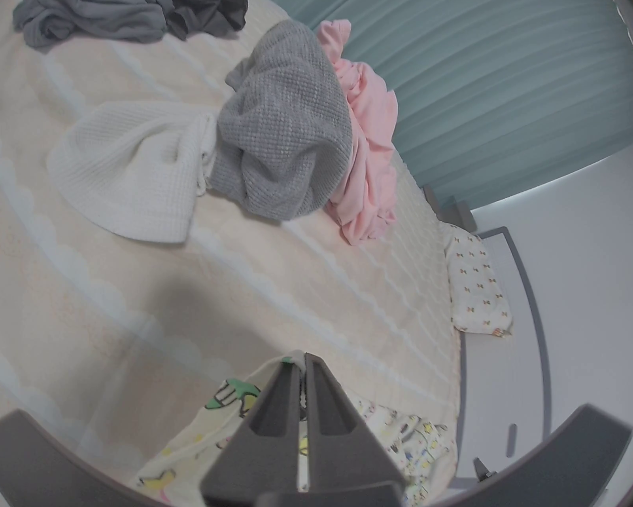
Q: Range to the surface at (131, 250)? Give it in centimetres.
A: about 9.7 cm
Q: How far away does the surface at (232, 267) sit from the point where this was shot? Give it in centimetres.
A: about 15.0 cm
Q: Measure the straight-line distance from the surface at (477, 320) to the surface at (457, 394). Give it in centimetres.
A: about 34.4 cm
